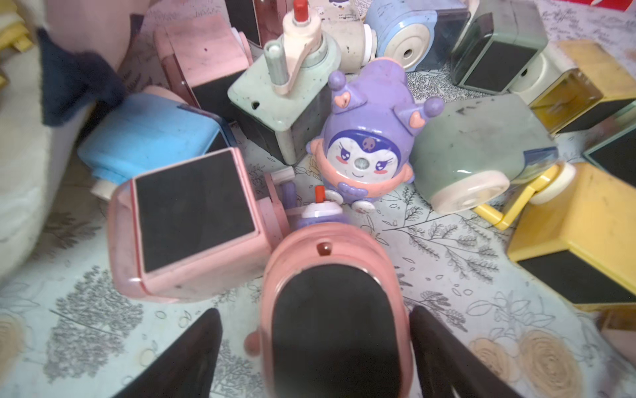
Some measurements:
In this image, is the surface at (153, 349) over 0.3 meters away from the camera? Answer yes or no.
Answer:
no
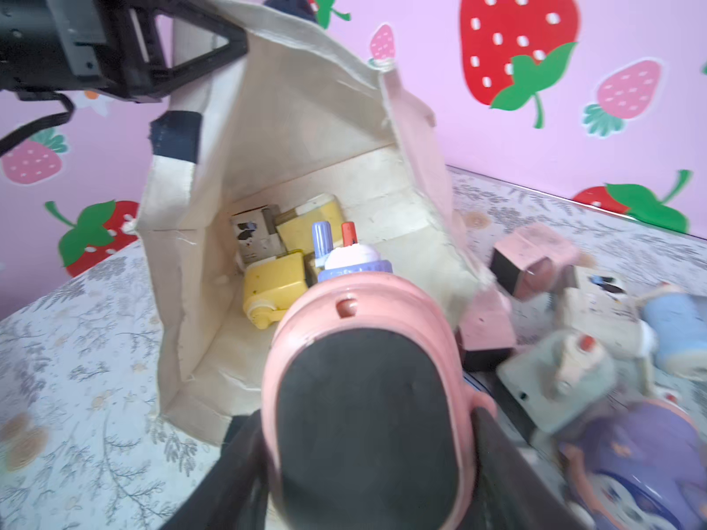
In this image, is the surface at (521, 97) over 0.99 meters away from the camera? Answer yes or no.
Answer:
no
